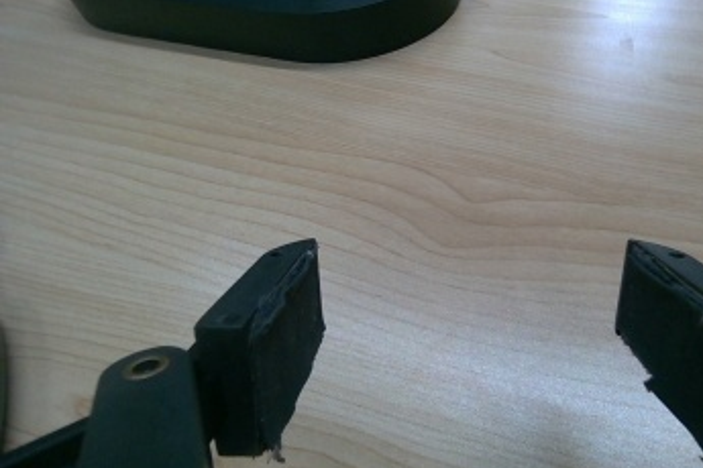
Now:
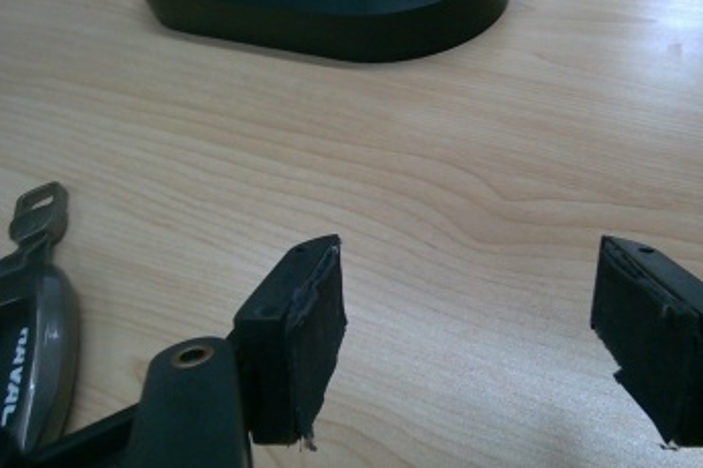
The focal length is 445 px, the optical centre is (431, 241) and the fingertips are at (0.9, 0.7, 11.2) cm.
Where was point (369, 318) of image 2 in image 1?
[335, 334]
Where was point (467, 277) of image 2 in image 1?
[434, 284]
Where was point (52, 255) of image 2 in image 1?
out of view
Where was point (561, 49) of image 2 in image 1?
[516, 46]
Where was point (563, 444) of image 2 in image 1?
[543, 452]
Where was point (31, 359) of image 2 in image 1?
out of view
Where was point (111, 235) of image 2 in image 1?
[41, 259]
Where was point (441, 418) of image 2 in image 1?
[415, 434]
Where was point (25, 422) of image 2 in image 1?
out of view
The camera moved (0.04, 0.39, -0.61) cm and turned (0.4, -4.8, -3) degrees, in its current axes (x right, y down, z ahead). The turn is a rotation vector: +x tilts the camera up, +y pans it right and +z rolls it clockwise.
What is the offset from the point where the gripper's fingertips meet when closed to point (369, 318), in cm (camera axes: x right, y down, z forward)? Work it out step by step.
Match in image 1: (335, 334)
Lens distortion: small
Without the rotation = (335, 334) rotated by (-0.4, 4.8, 3) degrees = (369, 332)
Shift in y = 332 - 318 = 14 px
Pixels from centre = 332 - 241 = 91 px
Depth = (focal length × move down - pixels from centre × move ahead) / shift = (445 × 0.39 - 91 × (-0.61)) / 14 = (173.55 - (-55.51)) / 14 = 229.06 / 14 = 16.4 cm
Right of the camera = (x - centre x) × depth / focal length = (369 - 431) × 16.4 / 445 = -2.3 cm
Down from the camera = (y - centre y) × depth / focal length = (318 - 241) × 16.4 / 445 = 2.8 cm
Offset = (right, down, depth) - fingertips = (-2.3, 2.8, 16.4) - (0.9, 0.7, 11.2) = (-3.2, 2.1, 5.2) cm
Between the fingers? no
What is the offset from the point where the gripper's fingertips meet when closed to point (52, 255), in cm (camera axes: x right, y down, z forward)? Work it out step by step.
Match in image 1: out of view, so can't triangulate
Depth ≈ 20.3 cm
Right of the camera ≈ -17.5 cm
Down from the camera ≈ 0.7 cm
Offset = (right, down, depth) - fingertips = (-17.5, 0.7, 20.3) - (0.9, 0.7, 11.2) = (-18.4, 0.0, 9.1) cm
Between the fingers? no
